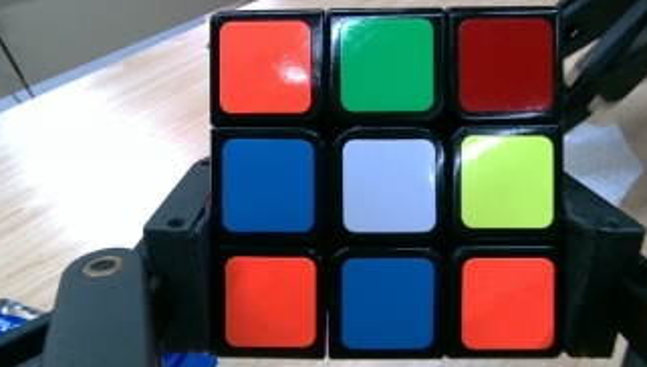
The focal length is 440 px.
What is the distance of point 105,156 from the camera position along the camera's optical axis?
312 millimetres

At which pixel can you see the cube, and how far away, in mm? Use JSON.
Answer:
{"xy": [385, 180], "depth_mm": 76}

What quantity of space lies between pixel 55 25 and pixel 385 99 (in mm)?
1635

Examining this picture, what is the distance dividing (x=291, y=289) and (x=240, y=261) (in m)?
0.010

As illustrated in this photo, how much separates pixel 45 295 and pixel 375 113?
0.213 m

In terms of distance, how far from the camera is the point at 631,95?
0.274 m

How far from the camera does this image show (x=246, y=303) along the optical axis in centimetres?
7.8

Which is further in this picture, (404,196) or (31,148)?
(31,148)

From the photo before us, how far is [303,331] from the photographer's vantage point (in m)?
0.078

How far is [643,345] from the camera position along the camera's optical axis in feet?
0.218

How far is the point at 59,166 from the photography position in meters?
0.312

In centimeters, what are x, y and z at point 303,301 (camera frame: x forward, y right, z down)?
(7.7, -0.4, 2.1)

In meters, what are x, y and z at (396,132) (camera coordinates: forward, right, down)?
(0.075, 0.013, -0.009)

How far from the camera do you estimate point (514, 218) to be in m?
0.075

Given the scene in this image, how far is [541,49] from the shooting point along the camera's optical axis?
73mm

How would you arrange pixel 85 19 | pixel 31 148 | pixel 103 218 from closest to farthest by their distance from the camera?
1. pixel 103 218
2. pixel 31 148
3. pixel 85 19

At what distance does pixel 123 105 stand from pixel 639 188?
0.372 m

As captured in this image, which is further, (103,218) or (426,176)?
(103,218)
